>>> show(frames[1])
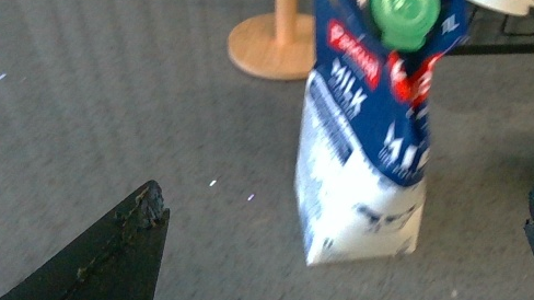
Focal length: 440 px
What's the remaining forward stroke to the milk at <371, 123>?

About 9.9 centimetres.

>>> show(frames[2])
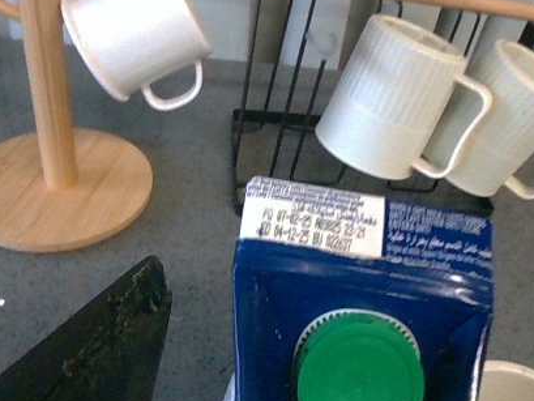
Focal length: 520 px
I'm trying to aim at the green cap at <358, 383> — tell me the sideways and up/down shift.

0.2 centimetres left, 3.4 centimetres down.

